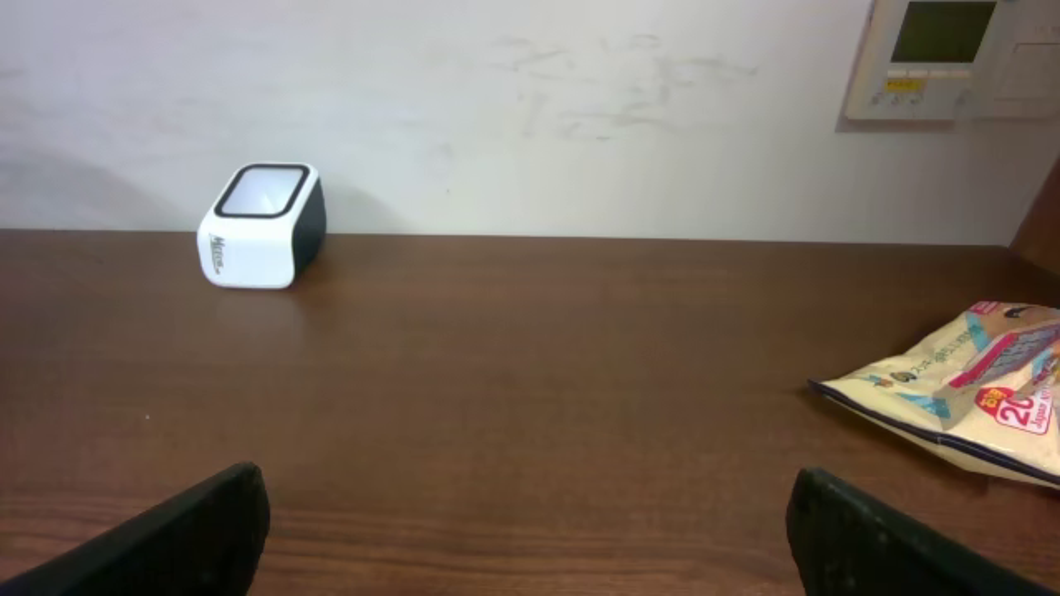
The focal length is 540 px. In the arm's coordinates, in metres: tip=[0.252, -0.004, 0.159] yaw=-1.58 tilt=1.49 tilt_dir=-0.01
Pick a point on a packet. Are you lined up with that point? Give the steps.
Packet: pixel (969, 384)
Going straight down, the gripper lands: below the picture
Offset right in the picture ~ 0.290 m
Offset up in the picture ~ 0.212 m
Picture right, in the arm's axes = (cos(yaw), sin(yaw)) = (cos(-1.58), sin(-1.58)) = (-0.009, -1.000)
Picture up, in the arm's axes = (-sin(yaw), cos(yaw)) = (1.000, -0.009)
Move = offset right * picture right + offset up * picture up = 0.290 * (-0.009, -1.000) + 0.212 * (1.000, -0.009) = (0.209, -0.292) m
New position = tip + move = (0.252, -0.004) + (0.209, -0.292) = (0.461, -0.296) m
Length of the move = sqrt(0.209**2 + (-0.292)**2) = 0.359 m
Lined up (within 0.02 m)? 0.359 >= 0.02, so no
